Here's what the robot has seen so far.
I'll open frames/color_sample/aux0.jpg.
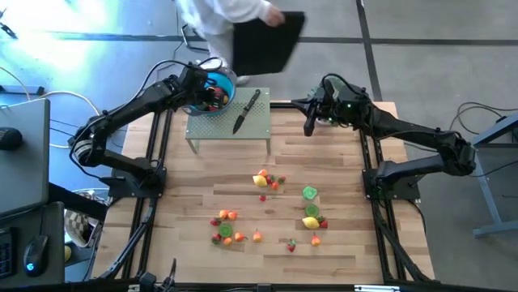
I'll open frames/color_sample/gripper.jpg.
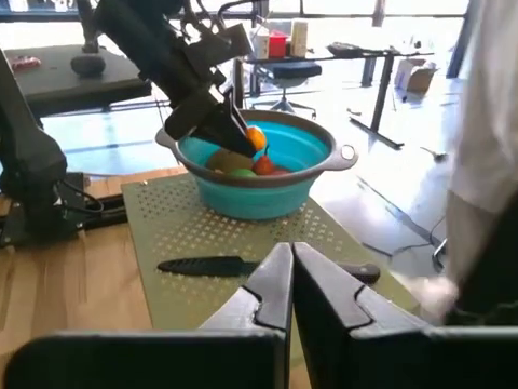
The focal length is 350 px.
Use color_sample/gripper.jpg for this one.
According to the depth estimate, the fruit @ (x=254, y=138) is 0.41 m from the camera.
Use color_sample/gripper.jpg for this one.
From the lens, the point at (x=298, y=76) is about 3.06 m away.
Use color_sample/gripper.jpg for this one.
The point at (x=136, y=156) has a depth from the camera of 2.74 m.
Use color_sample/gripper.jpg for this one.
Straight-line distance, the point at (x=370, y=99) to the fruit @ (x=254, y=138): 3.91 m.
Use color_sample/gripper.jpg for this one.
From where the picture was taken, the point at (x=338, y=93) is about 4.06 m away.
